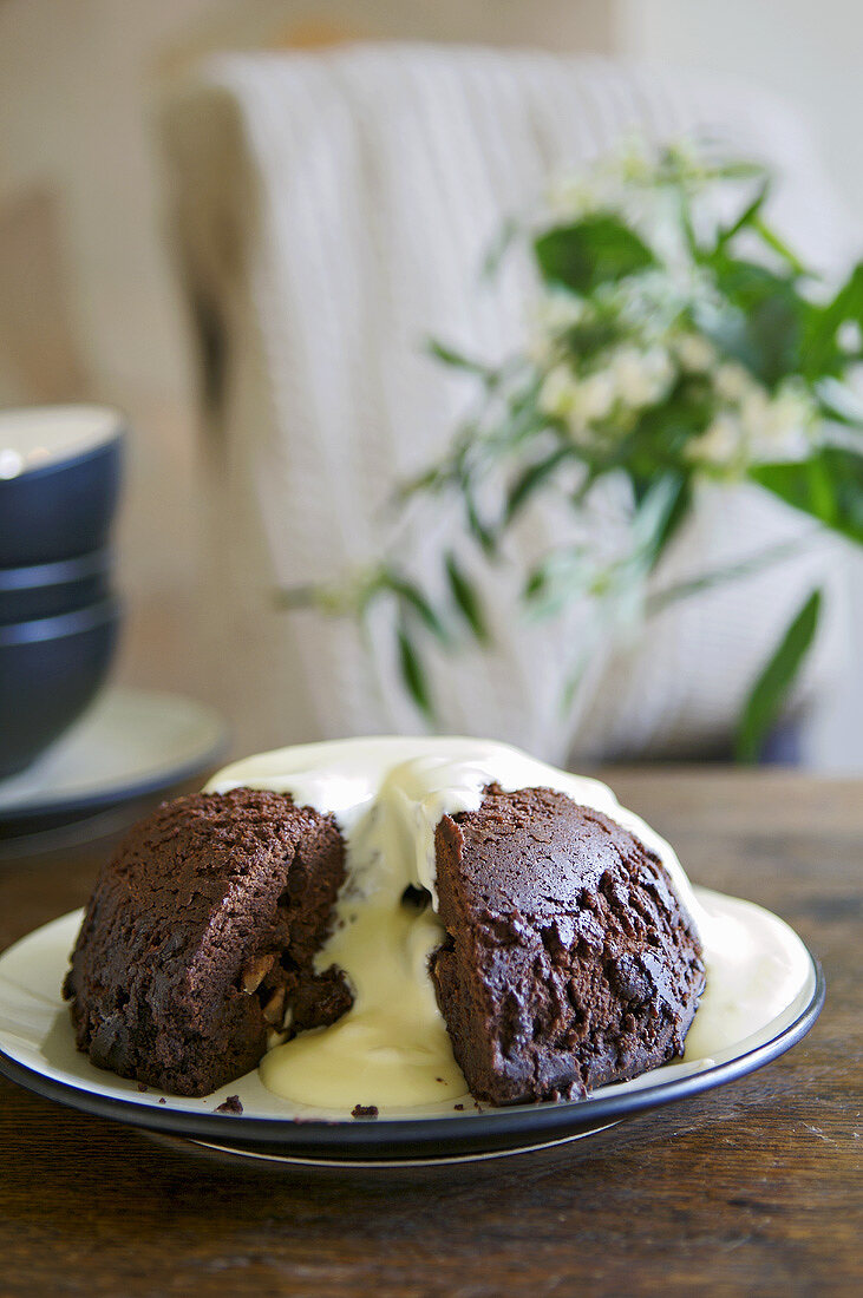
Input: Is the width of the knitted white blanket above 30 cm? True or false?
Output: True
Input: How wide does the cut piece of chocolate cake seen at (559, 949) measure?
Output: About 6.7 cm
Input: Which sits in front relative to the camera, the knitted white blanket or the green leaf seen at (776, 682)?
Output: The green leaf
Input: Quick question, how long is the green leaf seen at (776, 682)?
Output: About 6.6 cm
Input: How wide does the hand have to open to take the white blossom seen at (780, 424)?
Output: About 2.8 cm
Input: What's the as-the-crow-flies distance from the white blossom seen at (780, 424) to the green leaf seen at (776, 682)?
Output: About 9.3 cm
